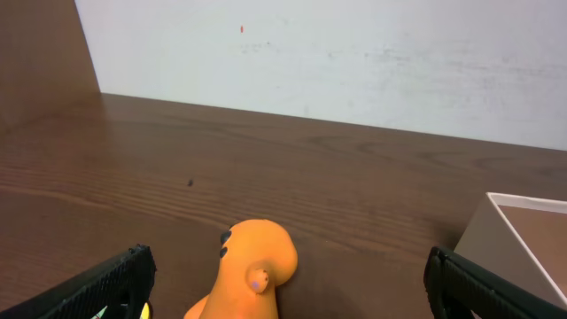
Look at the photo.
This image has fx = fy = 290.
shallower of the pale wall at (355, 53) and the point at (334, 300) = the point at (334, 300)
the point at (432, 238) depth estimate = 13 inches
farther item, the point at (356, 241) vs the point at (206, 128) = the point at (206, 128)
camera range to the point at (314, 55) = 21 inches
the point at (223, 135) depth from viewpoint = 21 inches
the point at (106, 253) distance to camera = 11 inches
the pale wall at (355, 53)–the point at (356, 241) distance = 14 inches
